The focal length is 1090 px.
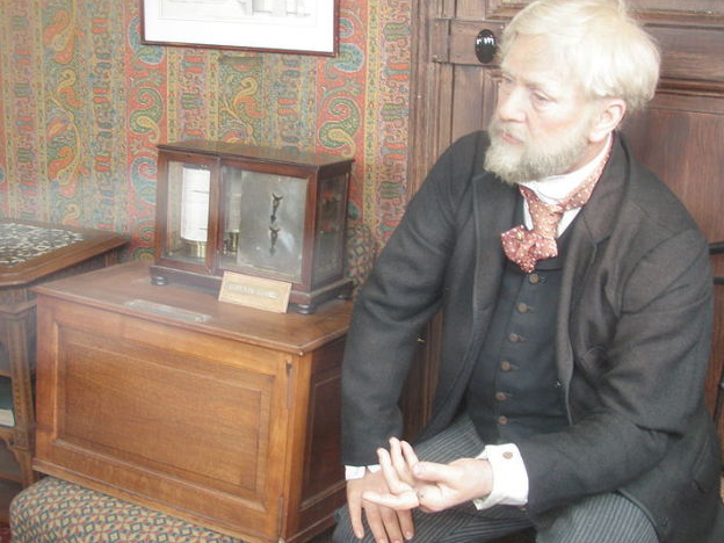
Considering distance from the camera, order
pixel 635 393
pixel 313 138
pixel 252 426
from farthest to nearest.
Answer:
pixel 313 138, pixel 252 426, pixel 635 393

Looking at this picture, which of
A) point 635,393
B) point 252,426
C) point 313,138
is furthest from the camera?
point 313,138

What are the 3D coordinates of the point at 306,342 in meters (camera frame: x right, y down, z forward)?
(-0.12, 0.16, 2.44)

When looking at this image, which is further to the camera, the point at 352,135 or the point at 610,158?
the point at 352,135

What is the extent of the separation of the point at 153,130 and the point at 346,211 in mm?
762

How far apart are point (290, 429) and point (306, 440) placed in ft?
0.29

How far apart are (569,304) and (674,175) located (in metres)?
0.51

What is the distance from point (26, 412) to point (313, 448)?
924 mm

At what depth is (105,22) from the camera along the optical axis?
319cm

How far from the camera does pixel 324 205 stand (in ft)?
8.79

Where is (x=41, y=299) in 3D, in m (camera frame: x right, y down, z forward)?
(-0.82, 0.07, 2.78)

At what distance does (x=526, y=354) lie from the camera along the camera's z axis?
2270 mm

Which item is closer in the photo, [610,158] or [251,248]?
[610,158]

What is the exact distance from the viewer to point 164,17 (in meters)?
3.08

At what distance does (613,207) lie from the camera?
85.1 inches

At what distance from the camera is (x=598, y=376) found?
2165mm

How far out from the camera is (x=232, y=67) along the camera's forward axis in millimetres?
3033

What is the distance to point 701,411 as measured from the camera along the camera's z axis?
90.2 inches

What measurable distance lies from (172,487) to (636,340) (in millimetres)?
1200

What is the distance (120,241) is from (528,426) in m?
1.46

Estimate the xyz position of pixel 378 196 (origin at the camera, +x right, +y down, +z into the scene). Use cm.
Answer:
(4, -20, 291)

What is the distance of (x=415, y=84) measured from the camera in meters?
2.74
